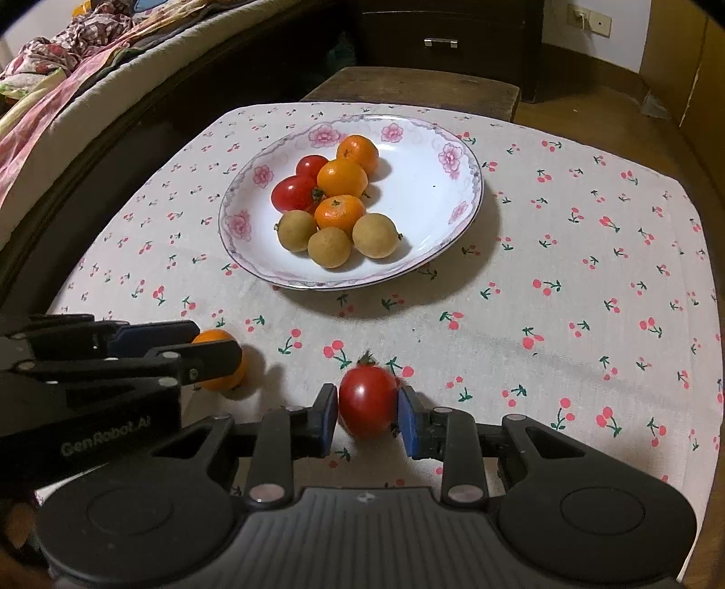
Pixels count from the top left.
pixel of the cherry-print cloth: (x=567, y=254)
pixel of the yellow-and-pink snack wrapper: yellow-and-pink snack wrapper not found
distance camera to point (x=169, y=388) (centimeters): 9.7
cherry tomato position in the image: (x=368, y=402)
